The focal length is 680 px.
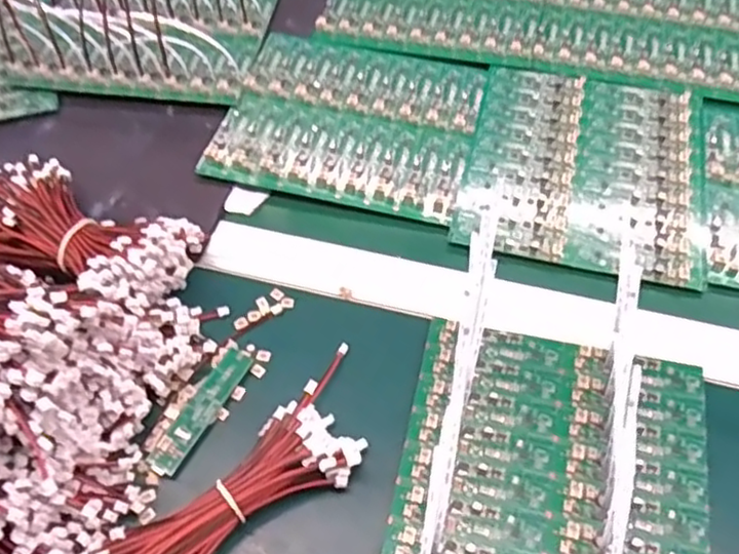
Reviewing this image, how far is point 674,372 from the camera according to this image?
0.415m

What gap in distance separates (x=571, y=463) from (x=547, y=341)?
80 millimetres

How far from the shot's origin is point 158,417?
0.411 meters

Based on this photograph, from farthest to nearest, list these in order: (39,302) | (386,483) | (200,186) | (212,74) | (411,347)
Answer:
(212,74)
(200,186)
(411,347)
(386,483)
(39,302)

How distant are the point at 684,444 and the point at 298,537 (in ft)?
0.736

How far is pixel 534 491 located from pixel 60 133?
1.452 ft

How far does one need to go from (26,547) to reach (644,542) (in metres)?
0.318

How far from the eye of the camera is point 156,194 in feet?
1.650

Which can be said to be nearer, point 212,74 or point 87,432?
point 87,432

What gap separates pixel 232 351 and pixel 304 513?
111mm

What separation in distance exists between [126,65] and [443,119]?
0.882 ft

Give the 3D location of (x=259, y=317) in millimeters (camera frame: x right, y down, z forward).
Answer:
(-73, 27, 453)

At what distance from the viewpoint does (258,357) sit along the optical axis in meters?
0.434

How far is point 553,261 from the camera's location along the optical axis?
0.470 m

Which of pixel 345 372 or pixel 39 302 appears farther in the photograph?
pixel 345 372

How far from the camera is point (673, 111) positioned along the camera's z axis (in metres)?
0.542

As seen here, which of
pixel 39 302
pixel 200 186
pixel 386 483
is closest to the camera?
pixel 39 302

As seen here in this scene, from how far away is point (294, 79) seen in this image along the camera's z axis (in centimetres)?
57.0

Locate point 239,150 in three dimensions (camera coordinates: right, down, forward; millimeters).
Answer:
(-99, -97, 522)

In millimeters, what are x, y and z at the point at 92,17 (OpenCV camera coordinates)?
(-216, -203, 535)

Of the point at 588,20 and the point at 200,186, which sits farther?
the point at 588,20

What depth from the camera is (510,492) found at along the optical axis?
1.247 ft

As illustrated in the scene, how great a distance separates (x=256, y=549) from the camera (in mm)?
376
